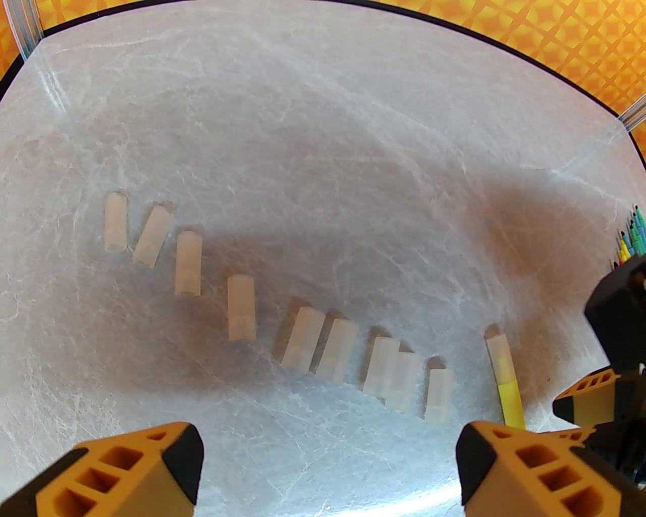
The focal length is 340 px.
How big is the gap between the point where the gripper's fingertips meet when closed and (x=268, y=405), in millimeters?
98

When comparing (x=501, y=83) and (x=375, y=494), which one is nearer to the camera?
(x=375, y=494)

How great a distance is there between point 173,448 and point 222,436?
0.116 meters

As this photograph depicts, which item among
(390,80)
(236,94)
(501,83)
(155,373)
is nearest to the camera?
(155,373)

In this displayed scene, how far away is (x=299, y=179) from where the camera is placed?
227mm

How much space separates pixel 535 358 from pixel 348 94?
269mm

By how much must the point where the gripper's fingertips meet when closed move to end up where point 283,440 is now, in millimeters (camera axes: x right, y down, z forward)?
(-16, 51, 86)

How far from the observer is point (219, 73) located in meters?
0.244

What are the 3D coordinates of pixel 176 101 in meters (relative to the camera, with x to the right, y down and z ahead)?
(-0.117, -0.137, 0.228)

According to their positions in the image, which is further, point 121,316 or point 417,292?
point 417,292

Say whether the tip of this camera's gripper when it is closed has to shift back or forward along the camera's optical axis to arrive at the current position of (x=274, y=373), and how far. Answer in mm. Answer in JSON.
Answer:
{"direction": "forward", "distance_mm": 96}

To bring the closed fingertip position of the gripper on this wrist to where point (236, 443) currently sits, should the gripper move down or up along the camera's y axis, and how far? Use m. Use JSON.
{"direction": "down", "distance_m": 0.053}

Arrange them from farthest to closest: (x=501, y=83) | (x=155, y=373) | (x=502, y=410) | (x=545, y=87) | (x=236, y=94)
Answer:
(x=545, y=87)
(x=501, y=83)
(x=236, y=94)
(x=502, y=410)
(x=155, y=373)

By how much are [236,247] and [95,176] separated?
0.127 m

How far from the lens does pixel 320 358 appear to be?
19.6cm

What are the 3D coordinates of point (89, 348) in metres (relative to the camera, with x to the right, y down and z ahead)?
(-0.144, 0.047, 0.167)

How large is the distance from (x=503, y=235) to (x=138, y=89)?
336 mm

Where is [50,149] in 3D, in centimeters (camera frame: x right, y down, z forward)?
(-22.9, -10.3, 19.6)

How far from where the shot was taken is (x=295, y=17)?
0.947 feet

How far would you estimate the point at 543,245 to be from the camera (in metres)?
0.259

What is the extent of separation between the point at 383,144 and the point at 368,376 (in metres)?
0.173

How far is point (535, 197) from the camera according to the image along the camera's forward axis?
274 millimetres

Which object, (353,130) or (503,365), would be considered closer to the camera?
(503,365)

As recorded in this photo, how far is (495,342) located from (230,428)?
18.4cm

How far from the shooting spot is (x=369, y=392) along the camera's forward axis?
19.5cm

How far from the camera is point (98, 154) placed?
0.203 metres

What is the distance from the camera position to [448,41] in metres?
0.332
